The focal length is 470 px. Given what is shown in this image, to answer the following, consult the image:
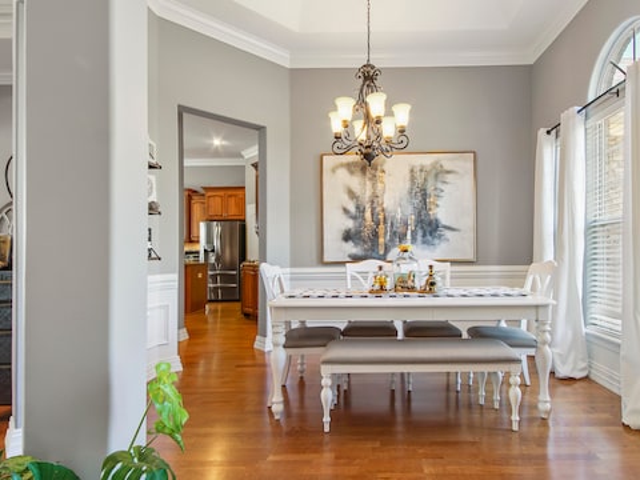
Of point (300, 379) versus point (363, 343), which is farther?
point (300, 379)

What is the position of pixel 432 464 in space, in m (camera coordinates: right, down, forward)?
(0.56, 1.11, 2.30)

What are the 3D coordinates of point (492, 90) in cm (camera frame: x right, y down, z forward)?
(189, -164, 509)

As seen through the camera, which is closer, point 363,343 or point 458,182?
point 363,343

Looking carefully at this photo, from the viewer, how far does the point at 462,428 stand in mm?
2753

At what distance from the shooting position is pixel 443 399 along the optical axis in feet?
10.7

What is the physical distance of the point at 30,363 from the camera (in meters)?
1.50

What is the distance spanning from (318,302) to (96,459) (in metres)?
1.59

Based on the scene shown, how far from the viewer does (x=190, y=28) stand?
4.42m

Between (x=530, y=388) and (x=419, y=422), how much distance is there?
1.19 metres

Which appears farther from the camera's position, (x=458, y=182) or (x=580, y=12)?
(x=458, y=182)

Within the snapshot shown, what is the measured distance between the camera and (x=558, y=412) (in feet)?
9.81

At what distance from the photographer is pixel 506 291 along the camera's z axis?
3312mm

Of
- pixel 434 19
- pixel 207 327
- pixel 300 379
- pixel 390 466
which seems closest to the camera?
pixel 390 466

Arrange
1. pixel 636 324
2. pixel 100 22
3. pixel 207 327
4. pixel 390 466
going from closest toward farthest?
1. pixel 100 22
2. pixel 390 466
3. pixel 636 324
4. pixel 207 327

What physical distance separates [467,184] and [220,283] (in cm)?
596

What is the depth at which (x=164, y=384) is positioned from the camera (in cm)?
124

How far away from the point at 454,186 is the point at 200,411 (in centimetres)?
345

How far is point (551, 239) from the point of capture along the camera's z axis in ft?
14.3

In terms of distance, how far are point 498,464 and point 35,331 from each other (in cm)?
210

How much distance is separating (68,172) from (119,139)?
0.19m

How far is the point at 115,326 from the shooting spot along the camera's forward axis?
1.51 metres

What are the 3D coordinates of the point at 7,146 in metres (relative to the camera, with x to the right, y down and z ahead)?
(-3.58, -1.08, 5.46)
